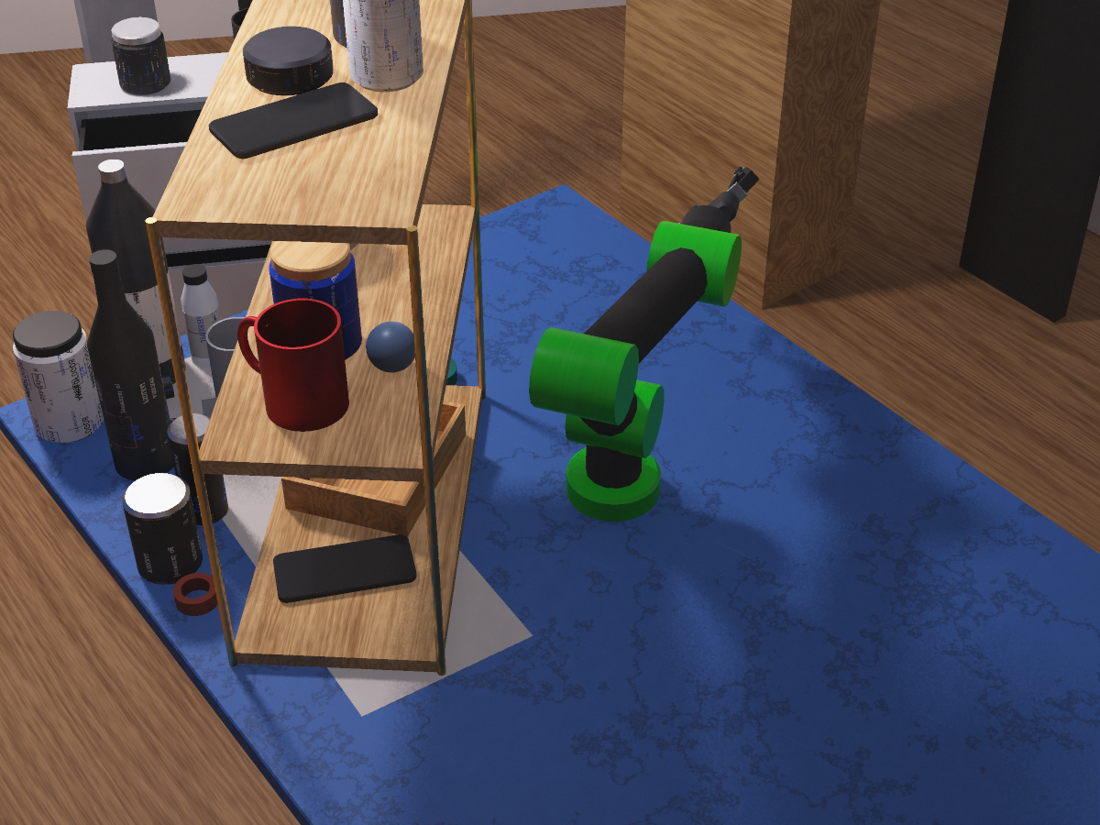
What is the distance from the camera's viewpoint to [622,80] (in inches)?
171.16

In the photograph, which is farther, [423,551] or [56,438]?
[56,438]

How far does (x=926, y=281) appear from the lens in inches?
142.22

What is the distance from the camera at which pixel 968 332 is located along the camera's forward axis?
346.6cm

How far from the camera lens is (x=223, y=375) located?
2.028 meters

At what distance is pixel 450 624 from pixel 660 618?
23.2 cm

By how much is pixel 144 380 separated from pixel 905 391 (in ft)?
6.084

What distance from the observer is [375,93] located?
156.5 centimetres

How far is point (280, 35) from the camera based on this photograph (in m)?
1.585

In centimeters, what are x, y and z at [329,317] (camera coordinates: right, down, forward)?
(-21.6, -9.3, 159.5)

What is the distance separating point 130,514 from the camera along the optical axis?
177.7 cm

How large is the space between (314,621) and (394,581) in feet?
0.325

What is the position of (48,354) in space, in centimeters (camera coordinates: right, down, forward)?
(-60.0, -7.0, 194.2)

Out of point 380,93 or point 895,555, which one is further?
point 895,555

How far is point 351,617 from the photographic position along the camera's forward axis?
177.6cm

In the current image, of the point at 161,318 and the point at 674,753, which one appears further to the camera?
the point at 161,318

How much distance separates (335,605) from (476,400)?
0.387 m
